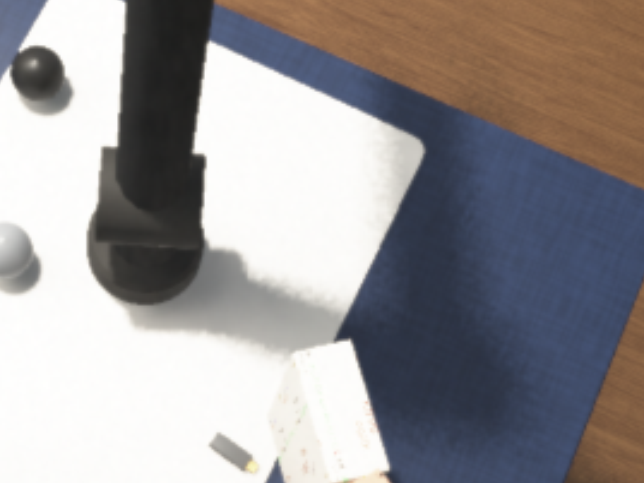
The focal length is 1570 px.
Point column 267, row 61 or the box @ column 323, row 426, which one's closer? the box @ column 323, row 426
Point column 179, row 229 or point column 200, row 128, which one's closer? point column 179, row 229
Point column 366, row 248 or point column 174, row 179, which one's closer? point column 174, row 179
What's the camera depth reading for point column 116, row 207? 106.0 cm
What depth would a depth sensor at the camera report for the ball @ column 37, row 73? 118.7 cm
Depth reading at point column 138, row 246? 111.2 cm
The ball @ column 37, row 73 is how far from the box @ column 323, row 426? 37.6 cm
